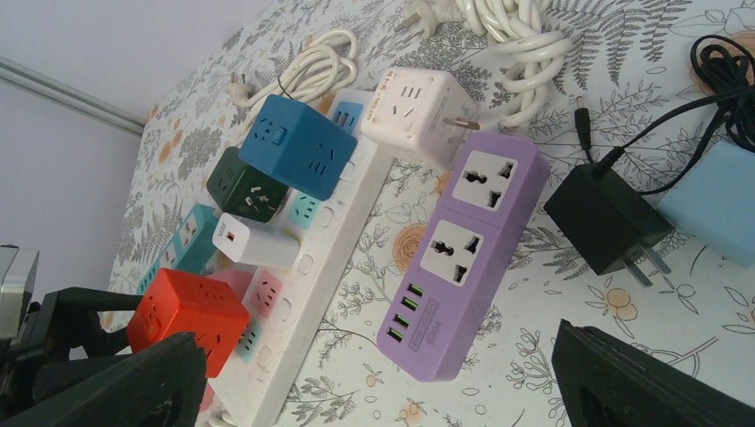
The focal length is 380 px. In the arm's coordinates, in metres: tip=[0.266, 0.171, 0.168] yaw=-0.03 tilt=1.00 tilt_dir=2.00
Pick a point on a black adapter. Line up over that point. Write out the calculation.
Black adapter: pixel (604, 219)
Spot straight below the gripper: (554, 368)
Offset right in the image ≈ 0.045 m
Offset up in the image ≈ 0.066 m
Image right, in the arm's axes = (cos(yaw), sin(yaw)) = (cos(-0.03), sin(-0.03)) = (1.000, -0.030)
Image up, in the arm's axes = (-sin(yaw), cos(yaw)) = (0.030, 1.000)
Move = offset right × image right + offset up × image up = 0.045 × (1.000, -0.030) + 0.066 × (0.030, 1.000) = (0.047, 0.065) m
Goal = tip + move = (0.266, 0.171) + (0.047, 0.065) = (0.313, 0.236) m
Length of the move = √(0.047² + 0.065²) = 0.080 m
Lined up to begin with (within 0.02 m)? 0.080 ≥ 0.02, so no
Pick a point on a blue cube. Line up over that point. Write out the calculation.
Blue cube: pixel (297, 145)
Spot straight below the gripper: (554, 368)
Offset right in the image ≈ -0.130 m
Offset up in the image ≈ 0.152 m
Image right, in the arm's axes = (cos(yaw), sin(yaw)) = (cos(-0.03), sin(-0.03)) = (1.000, -0.030)
Image up, in the arm's axes = (-sin(yaw), cos(yaw)) = (0.030, 1.000)
Move = offset right × image right + offset up × image up = -0.130 × (1.000, -0.030) + 0.152 × (0.030, 1.000) = (-0.125, 0.156) m
Goal = tip + move = (0.266, 0.171) + (-0.125, 0.156) = (0.141, 0.327) m
Length of the move = √((-0.125)² + 0.156²) = 0.200 m
Lined up to begin with (within 0.02 m)? 0.200 ≥ 0.02, so no
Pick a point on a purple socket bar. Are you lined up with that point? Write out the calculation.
Purple socket bar: pixel (462, 267)
Spot straight below the gripper: (554, 368)
Offset right in the image ≈ -0.035 m
Offset up in the image ≈ 0.057 m
Image right, in the arm's axes = (cos(yaw), sin(yaw)) = (cos(-0.03), sin(-0.03)) = (1.000, -0.030)
Image up, in the arm's axes = (-sin(yaw), cos(yaw)) = (0.030, 1.000)
Move = offset right × image right + offset up × image up = -0.035 × (1.000, -0.030) + 0.057 × (0.030, 1.000) = (-0.033, 0.058) m
Goal = tip + move = (0.266, 0.171) + (-0.033, 0.058) = (0.233, 0.229) m
Length of the move = √((-0.033)² + 0.058²) = 0.067 m
Lined up (within 0.02 m)? 0.067 ≥ 0.02, so no
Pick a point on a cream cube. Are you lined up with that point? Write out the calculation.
Cream cube: pixel (419, 111)
Spot straight below the gripper: (554, 368)
Offset right in the image ≈ -0.041 m
Offset up in the image ≈ 0.156 m
Image right, in the arm's axes = (cos(yaw), sin(yaw)) = (cos(-0.03), sin(-0.03)) = (1.000, -0.030)
Image up, in the arm's axes = (-sin(yaw), cos(yaw)) = (0.030, 1.000)
Move = offset right × image right + offset up × image up = -0.041 × (1.000, -0.030) + 0.156 × (0.030, 1.000) = (-0.036, 0.157) m
Goal = tip + move = (0.266, 0.171) + (-0.036, 0.157) = (0.230, 0.328) m
Length of the move = √((-0.036)² + 0.157²) = 0.161 m
Lined up (within 0.02 m)? 0.161 ≥ 0.02, so no
